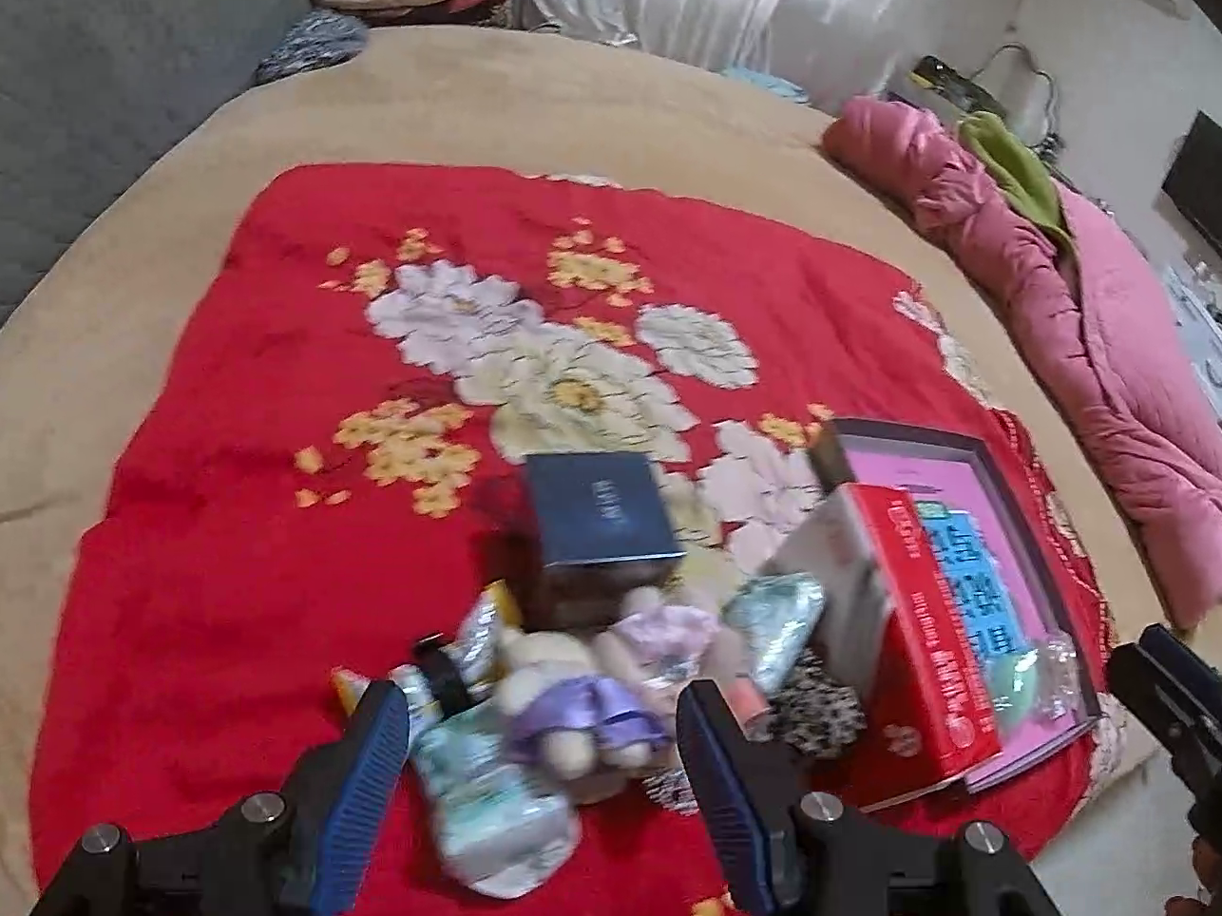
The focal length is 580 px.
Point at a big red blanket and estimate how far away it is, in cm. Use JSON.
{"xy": [397, 330], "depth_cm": 43.9}
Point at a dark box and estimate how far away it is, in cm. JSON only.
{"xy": [608, 540], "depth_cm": 28.9}
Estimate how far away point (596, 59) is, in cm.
107.9
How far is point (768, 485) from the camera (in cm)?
40.0
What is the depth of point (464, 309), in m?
0.458
